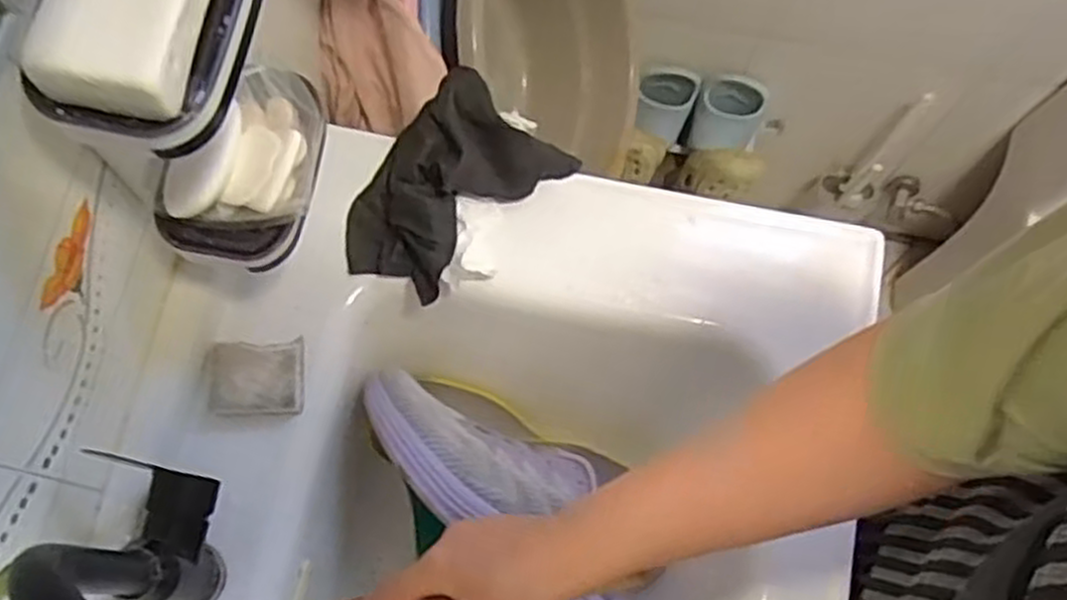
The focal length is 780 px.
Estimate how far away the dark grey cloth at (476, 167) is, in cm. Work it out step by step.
Edge pixels: (495, 106), (348, 273)
Actual size ≈ 16.4 cm
Size in pixels = sqrt((495 - 348)^2 + (273 - 106)^2) = 222 px
Depth = focal length * actual size / size in pixels = 780 * 16.4 / 222 = 57.6 cm
